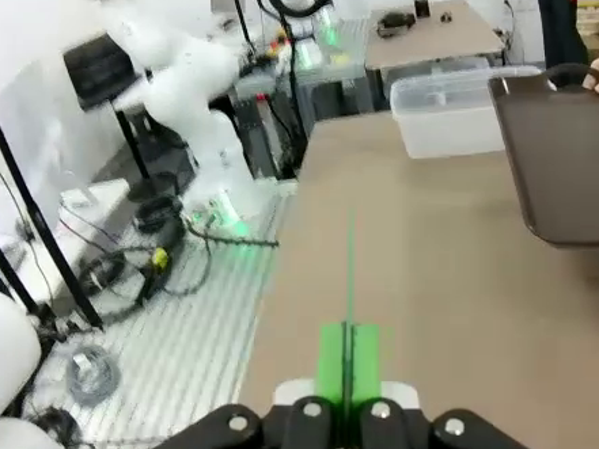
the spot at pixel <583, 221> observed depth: 43.1 centimeters.
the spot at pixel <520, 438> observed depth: 42.5 centimeters.
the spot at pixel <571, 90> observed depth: 64.8 centimeters.
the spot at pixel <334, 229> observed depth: 80.3 centimeters.
